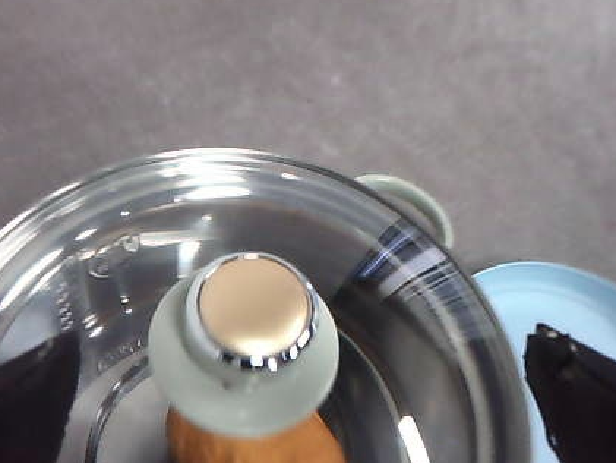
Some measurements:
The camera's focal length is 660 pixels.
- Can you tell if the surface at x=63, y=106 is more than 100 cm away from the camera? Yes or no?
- No
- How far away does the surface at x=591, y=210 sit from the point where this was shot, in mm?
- Roughly 558 mm.
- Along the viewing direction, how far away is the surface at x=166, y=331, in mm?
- Depth: 245 mm.
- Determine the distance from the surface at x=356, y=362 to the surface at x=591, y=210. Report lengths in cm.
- The distance is about 30.3 cm.
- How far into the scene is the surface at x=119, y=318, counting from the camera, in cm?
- 33.3 cm from the camera.
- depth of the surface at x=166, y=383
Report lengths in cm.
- Close to 23.7 cm.
